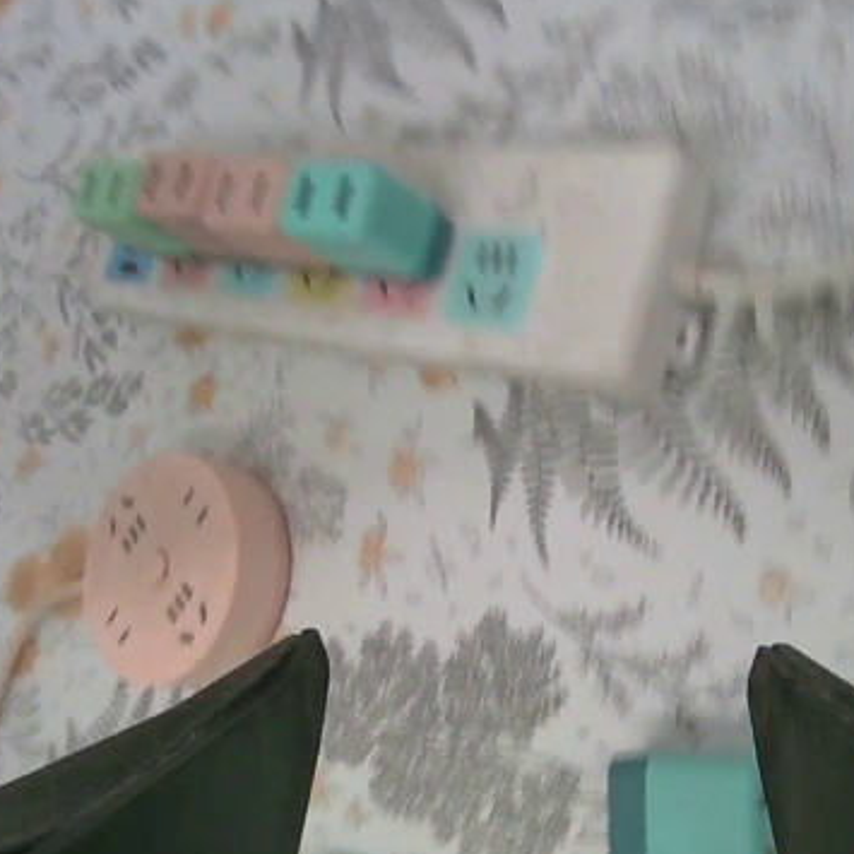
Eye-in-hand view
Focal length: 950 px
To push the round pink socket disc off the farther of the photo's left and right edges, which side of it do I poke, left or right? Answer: Left.
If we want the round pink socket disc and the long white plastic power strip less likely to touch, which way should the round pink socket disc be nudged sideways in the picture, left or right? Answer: Left.
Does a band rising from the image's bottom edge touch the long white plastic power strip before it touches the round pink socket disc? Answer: No.
